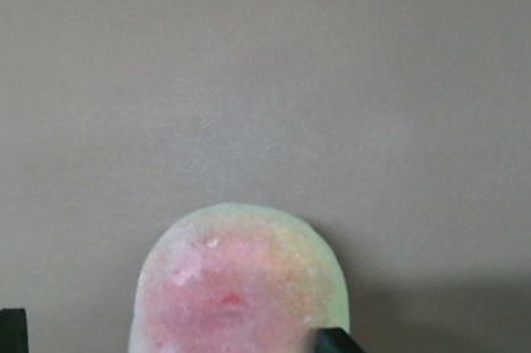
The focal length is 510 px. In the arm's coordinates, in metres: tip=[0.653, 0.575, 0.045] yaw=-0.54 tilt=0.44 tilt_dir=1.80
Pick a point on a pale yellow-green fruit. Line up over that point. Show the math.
Pale yellow-green fruit: at (230, 327)
Where the gripper would land: (180, 323)
Error right in the image ~ 0.022 m
Error up in the image ~ 0.002 m
Image right, in the arm's axes = (cos(yaw), sin(yaw)) = (cos(-0.54), sin(-0.54)) = (0.858, -0.514)
Image up, in the arm's axes = (-sin(yaw), cos(yaw)) = (0.514, 0.858)
Move = error right * image right + error up * image up = 0.022 * (0.858, -0.514) + 0.002 * (0.514, 0.858) = (0.020, -0.010) m
Target = tip + move = (0.653, 0.575) + (0.020, -0.010) = (0.673, 0.565) m
Length of the move = sqrt(0.020**2 + (-0.010)**2) = 0.022 m
Lined up to begin with (within 0.02 m)? 0.022 >= 0.02, so no
